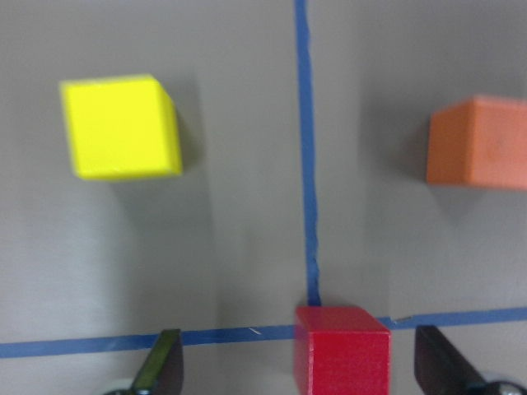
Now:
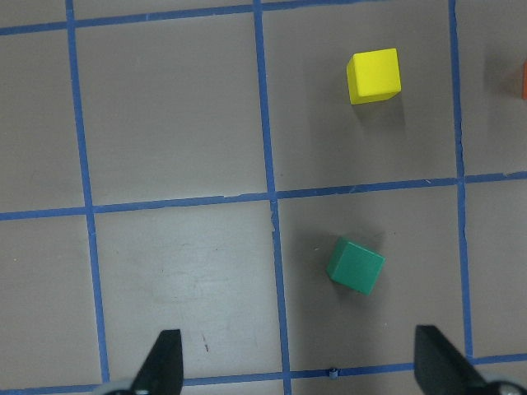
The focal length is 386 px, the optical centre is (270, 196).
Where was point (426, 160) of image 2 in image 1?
[252, 292]
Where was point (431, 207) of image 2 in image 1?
[263, 375]
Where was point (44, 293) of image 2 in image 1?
out of view
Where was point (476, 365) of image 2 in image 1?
out of view
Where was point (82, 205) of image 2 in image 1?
out of view
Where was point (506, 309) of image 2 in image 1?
out of view
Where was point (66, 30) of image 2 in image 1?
out of view
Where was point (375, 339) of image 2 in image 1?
out of view
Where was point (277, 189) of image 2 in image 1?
out of view
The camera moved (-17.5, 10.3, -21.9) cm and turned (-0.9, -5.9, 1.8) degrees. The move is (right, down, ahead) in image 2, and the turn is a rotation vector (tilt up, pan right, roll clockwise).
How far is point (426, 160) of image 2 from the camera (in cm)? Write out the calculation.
Same point in image 1: (252, 292)
Lens distortion: small
Without the rotation = (252, 292) rotated by (0.9, 5.9, -1.8) degrees = (295, 286)
Disparity in x = 295 − 426 = -131 px
Pixels from centre = 295 − 270 = 25 px
Depth = (focal length × move right − pixels from centre × move ahead) / disparity = (386 × (-17.5) − 25 × (-21.9)) / (-131) = (-6755 − (-547.5)) / (-131) = -6207.5 / (-131) = 47.4 cm
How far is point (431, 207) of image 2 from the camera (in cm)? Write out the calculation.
Same point in image 1: (263, 375)
Lens distortion: small
Without the rotation = (263, 375) rotated by (0.9, 5.9, -1.8) degrees = (308, 368)
Disparity in y = 368 − 207 = 161 px
Pixels from centre = 368 − 196 = 172 px
Depth = (focal length × move down − pixels from centre × move ahead) / disparity = (386 × 10.3 − 172 × (-21.9)) / 161 = (3975.8 − (-3766.8)) / 161 = 7742.6 / 161 = 48.1 cm
